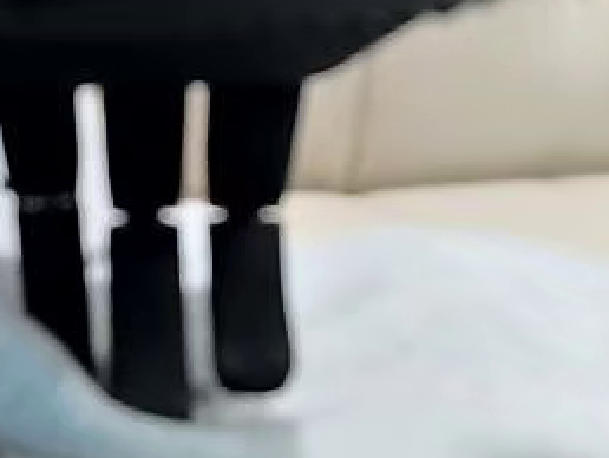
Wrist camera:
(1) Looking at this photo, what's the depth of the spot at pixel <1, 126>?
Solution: 10.2 cm.
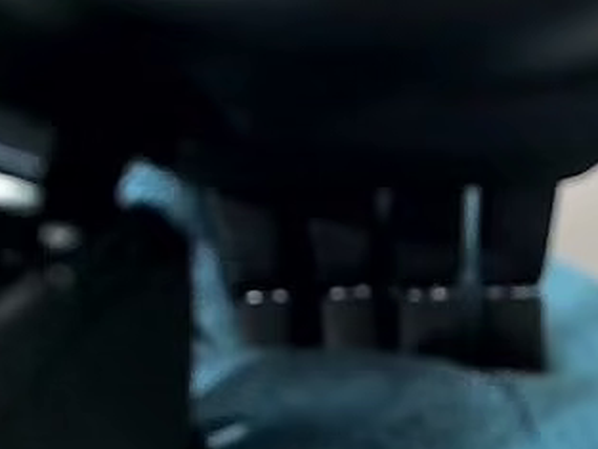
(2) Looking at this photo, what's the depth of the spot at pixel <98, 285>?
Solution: 6.1 cm.
